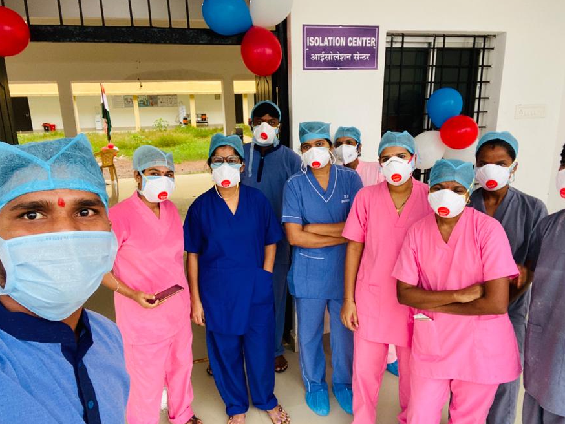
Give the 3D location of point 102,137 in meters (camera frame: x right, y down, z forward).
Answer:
(-7.01, -2.90, 14.72)

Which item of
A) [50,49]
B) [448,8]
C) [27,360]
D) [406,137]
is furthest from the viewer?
[50,49]

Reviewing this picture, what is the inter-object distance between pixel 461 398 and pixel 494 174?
104 cm

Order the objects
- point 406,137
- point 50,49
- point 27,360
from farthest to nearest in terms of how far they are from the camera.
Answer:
1. point 50,49
2. point 406,137
3. point 27,360

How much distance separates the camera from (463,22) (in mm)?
2945

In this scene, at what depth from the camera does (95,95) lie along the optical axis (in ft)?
49.8

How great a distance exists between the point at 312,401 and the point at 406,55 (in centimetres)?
275

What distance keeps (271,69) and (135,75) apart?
7.31m

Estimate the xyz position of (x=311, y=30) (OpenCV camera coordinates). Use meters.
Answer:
(0.20, -1.25, 2.66)

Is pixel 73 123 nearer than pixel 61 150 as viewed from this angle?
No

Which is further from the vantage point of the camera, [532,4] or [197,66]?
[197,66]

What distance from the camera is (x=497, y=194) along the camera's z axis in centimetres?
191

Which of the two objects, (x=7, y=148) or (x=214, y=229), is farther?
(x=214, y=229)

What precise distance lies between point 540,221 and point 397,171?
640 millimetres

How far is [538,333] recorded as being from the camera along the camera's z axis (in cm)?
154

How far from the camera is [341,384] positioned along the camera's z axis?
2.43m

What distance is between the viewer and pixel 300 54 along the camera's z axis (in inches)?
105

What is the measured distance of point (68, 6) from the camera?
4.84 metres

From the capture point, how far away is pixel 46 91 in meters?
13.3

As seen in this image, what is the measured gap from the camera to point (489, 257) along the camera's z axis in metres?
1.54

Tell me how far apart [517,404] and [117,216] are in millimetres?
2689

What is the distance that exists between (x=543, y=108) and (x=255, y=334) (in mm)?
2974

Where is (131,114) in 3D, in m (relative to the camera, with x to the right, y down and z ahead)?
(-6.19, -4.00, 15.54)
